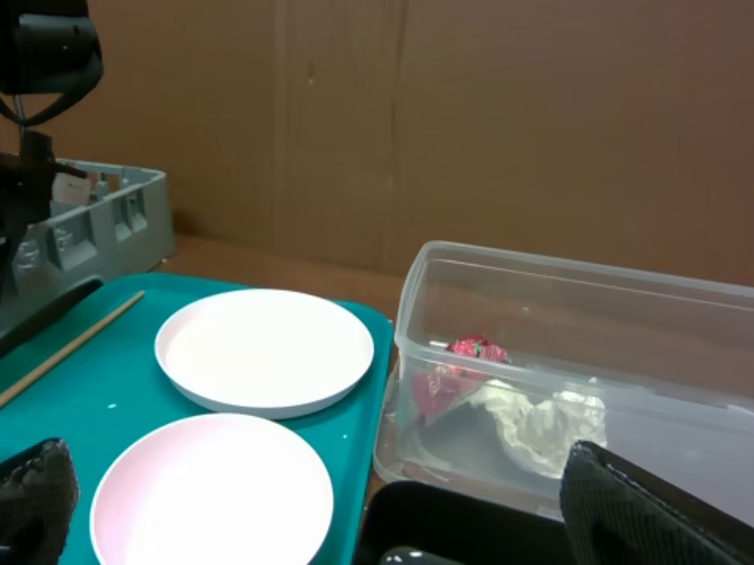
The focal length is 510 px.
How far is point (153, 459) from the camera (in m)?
0.30
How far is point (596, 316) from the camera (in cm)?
42.1
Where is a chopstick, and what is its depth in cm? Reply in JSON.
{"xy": [11, 393], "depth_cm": 38.5}
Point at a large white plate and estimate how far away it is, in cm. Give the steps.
Position in the image: (263, 350)
Edge pixels: (158, 337), (368, 367)
Size in pixels = √((368 − 158)² + (367 − 337)²) = 212 px
True size ≈ 18.5 cm
Distance from the camera = focal length × true size ÷ size in pixels = 510 × 18.5 ÷ 212 = 44.5 cm
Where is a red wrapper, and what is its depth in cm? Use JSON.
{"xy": [440, 386], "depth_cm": 30.4}
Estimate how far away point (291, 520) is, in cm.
28.0
